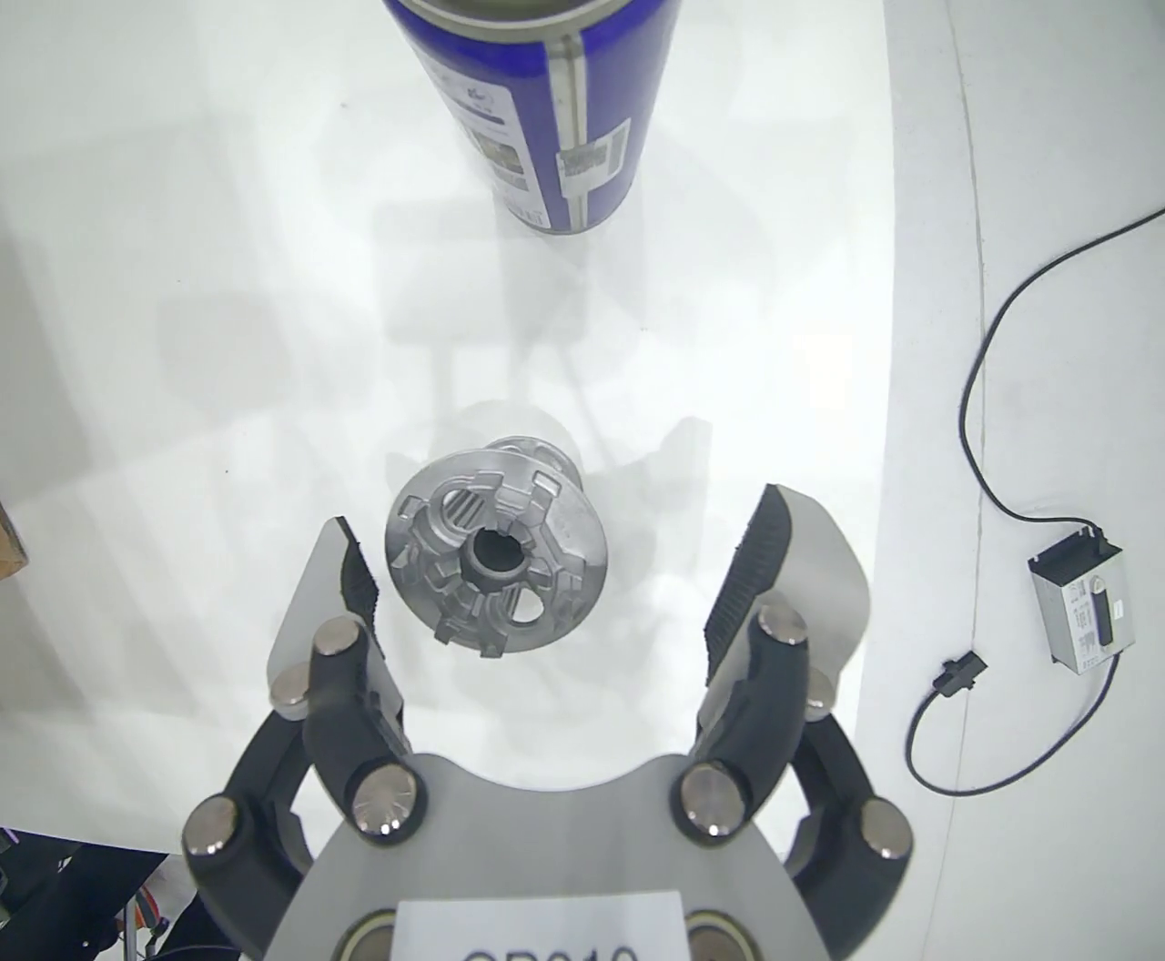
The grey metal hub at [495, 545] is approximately 5.8 centimetres in width.
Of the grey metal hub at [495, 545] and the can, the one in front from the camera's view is the can.
